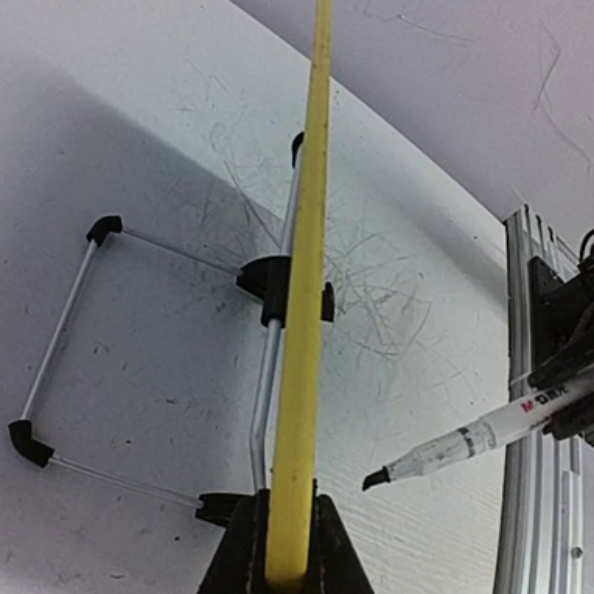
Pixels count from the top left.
Relative to where the jaws point in the wrist view, the yellow strip near column 300, row 355 is 3.7 centimeters up.
Measured along the approach axis, the fingertips are short of the marker near column 529, row 412 by 3.1 centimeters.
To reach the marker near column 529, row 412, the hand has to go right.
